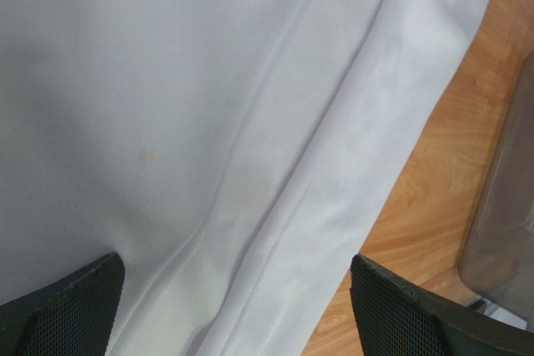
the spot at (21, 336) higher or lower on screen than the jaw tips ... Lower
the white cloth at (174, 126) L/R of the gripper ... Left
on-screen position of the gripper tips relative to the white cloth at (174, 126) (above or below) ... Below
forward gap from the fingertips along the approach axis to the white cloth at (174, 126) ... 42 mm
